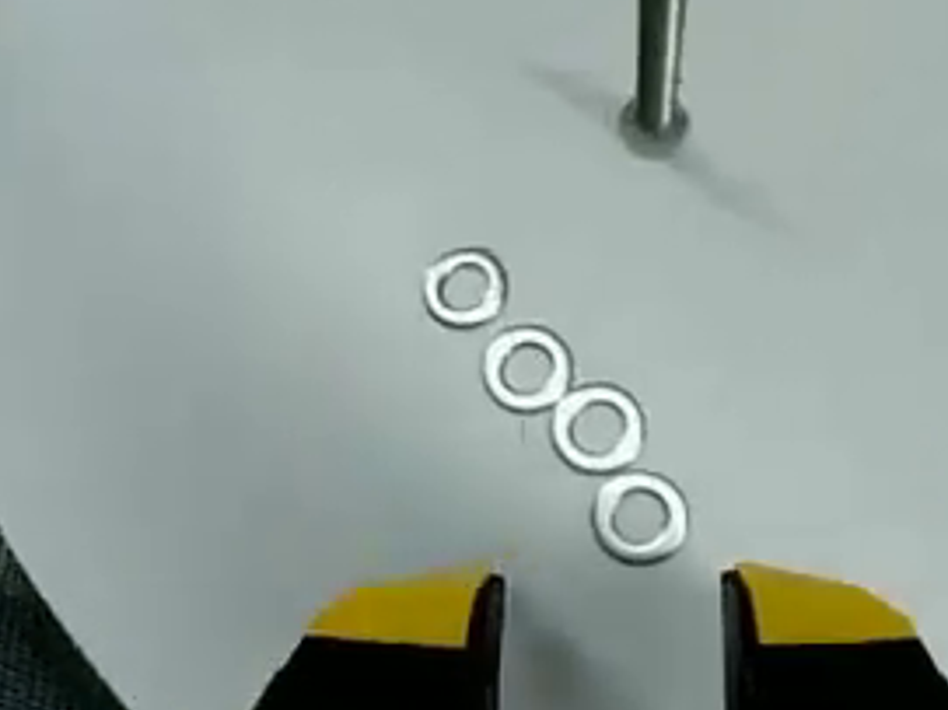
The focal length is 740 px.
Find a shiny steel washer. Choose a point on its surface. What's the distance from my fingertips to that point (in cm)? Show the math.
Where the fingertips would meet: at (642, 551), depth ~ 12.8 cm
Shiny steel washer: at (620, 487), depth ~ 14.3 cm
Ahead = object depth - fingertip depth = 14.3 - 12.8 = 1.5 cm
Right of the fingertips ~ -0.3 cm
Down from the fingertips ~ -0.7 cm
Distance = sqrt(ahead**2 + right**2 + down**2) = sqrt(1.5**2 + (-0.3)**2 + (-0.7)**2) = 1.7 cm
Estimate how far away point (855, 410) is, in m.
0.147
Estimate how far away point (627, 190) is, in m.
0.171
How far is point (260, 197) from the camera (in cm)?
17.7
